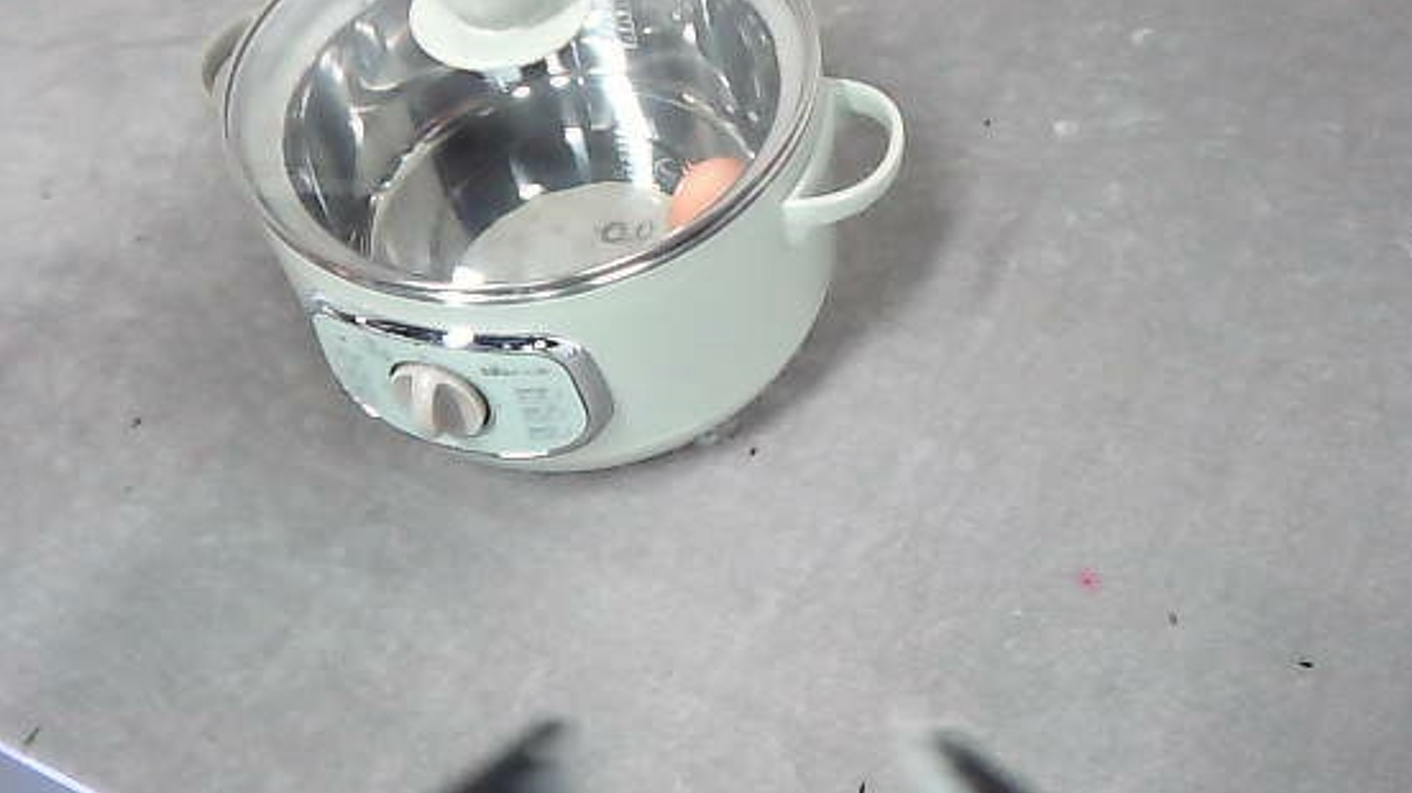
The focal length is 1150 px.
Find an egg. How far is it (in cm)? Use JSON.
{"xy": [697, 180], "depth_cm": 50.7}
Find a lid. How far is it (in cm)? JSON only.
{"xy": [487, 106], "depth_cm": 54.1}
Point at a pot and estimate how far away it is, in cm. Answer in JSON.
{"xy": [525, 141], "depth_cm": 55.6}
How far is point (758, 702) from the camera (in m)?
0.47
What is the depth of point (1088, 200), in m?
0.58
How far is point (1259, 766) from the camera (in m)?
0.44
